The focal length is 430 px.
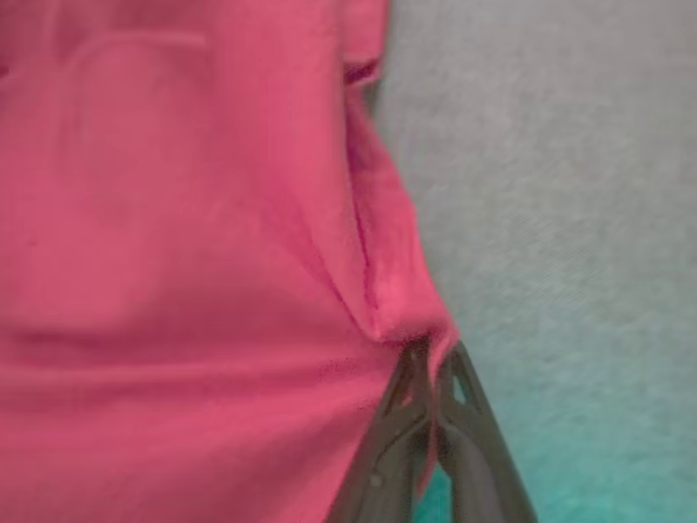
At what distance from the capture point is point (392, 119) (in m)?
0.150

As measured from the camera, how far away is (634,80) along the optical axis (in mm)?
150

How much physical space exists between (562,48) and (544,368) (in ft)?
0.428

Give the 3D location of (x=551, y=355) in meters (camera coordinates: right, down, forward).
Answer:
(0.051, 0.024, 0.101)

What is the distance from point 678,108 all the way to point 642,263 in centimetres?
7.1

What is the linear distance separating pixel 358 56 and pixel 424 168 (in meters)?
0.053

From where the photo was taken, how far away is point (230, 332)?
10.8 centimetres

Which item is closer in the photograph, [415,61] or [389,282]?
[389,282]

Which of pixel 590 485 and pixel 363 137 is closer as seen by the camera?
pixel 590 485

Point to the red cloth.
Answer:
[131,316]

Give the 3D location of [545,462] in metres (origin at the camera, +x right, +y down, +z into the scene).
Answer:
(0.045, 0.047, 0.089)

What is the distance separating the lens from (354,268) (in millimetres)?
110

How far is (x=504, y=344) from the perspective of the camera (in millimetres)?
104

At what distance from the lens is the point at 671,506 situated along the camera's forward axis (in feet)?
0.263

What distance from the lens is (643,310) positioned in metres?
0.103

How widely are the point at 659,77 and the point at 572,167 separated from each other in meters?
0.063

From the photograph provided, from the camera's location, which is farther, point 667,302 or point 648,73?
point 648,73

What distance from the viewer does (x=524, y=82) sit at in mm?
154
